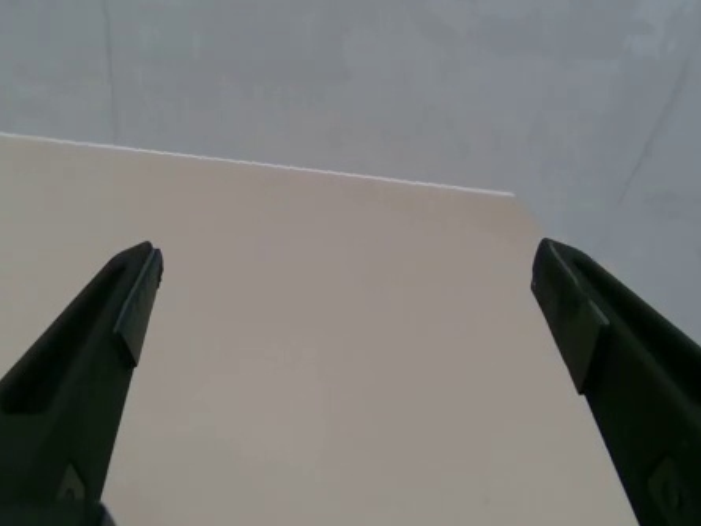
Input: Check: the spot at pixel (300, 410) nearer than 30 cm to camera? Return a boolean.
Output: false
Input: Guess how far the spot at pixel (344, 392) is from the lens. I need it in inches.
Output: ~15 in
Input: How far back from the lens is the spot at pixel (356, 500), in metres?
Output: ~0.33 m
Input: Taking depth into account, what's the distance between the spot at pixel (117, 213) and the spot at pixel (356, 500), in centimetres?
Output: ~36 cm
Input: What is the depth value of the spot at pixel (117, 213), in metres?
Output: ~0.51 m
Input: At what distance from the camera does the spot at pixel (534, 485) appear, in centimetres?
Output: ~36 cm
